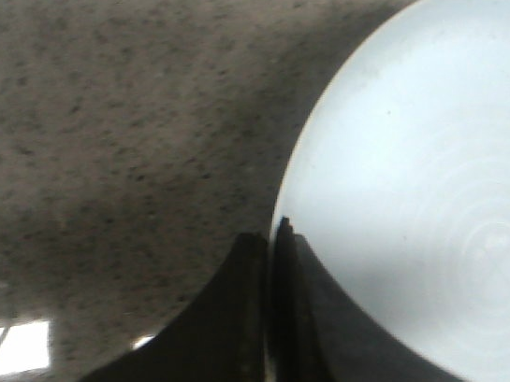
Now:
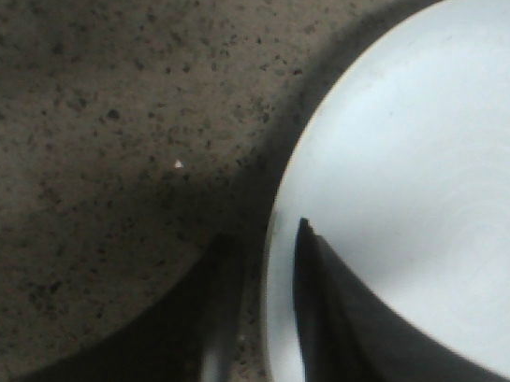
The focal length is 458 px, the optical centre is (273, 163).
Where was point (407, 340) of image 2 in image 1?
on the gripper
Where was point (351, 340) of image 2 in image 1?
on the gripper
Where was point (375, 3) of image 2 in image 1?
out of view
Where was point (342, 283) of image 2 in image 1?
on the gripper
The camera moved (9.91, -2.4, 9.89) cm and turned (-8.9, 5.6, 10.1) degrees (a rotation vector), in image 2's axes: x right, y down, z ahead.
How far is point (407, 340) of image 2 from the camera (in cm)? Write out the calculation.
In image 1: it moves with the camera, so can't triangulate
Depth ≈ 7.5 cm
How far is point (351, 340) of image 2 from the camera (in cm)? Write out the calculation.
In image 1: it moves with the camera, so can't triangulate
Depth ≈ 7.5 cm
